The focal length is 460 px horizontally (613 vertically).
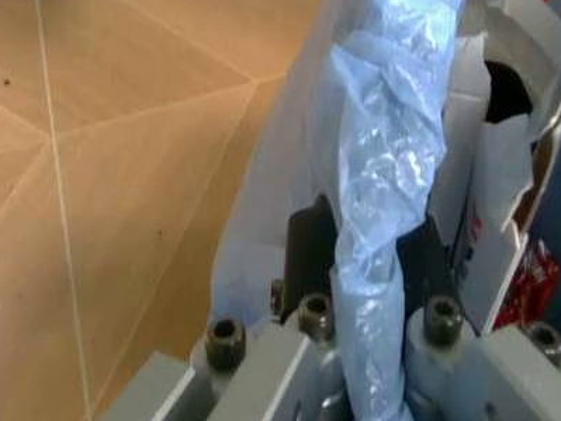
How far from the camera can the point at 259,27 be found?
20.56 inches

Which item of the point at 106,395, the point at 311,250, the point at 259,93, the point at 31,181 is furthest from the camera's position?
the point at 259,93

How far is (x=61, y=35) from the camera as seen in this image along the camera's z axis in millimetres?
491

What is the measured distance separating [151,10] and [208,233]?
0.700 ft

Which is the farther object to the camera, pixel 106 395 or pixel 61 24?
pixel 61 24

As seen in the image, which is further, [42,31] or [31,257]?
[42,31]

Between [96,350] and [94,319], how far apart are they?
0.020m

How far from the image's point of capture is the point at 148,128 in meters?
0.465

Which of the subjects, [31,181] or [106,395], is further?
[31,181]

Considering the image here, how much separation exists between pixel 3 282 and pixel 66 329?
0.063 metres

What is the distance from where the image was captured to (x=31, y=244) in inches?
16.36

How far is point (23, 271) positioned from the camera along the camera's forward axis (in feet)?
1.335

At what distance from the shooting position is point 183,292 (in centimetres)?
41.4

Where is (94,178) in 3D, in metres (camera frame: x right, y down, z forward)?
(-0.173, -0.022, 0.441)

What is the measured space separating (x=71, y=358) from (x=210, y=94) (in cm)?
22.9

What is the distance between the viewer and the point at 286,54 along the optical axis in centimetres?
51.5

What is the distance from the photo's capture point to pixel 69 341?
0.392 meters

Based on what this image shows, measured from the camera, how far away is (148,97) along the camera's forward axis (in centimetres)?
47.7

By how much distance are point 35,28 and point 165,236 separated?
227 millimetres

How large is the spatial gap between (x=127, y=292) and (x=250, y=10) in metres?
0.276

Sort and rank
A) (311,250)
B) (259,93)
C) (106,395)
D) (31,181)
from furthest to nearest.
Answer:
(259,93) → (31,181) → (106,395) → (311,250)

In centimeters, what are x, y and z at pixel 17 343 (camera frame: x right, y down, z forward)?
(-21.3, 8.1, 38.8)

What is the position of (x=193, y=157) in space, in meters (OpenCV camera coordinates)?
(-0.085, -0.039, 0.459)
